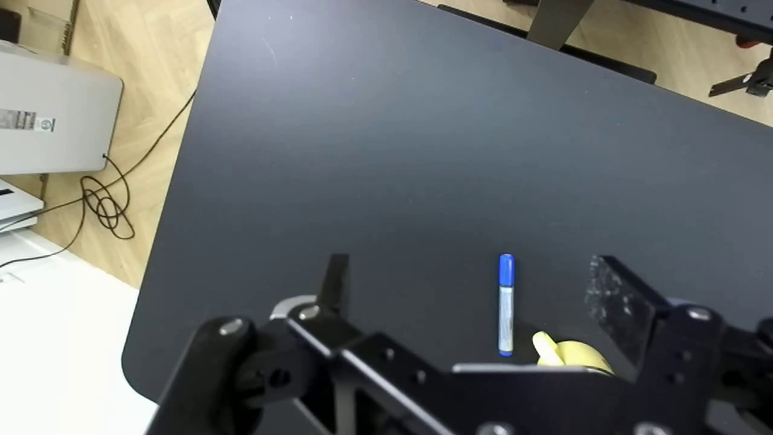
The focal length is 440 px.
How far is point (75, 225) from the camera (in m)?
1.618
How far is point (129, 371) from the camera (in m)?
0.710
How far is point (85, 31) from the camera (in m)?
1.488
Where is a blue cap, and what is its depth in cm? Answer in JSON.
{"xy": [505, 258], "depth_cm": 54.9}
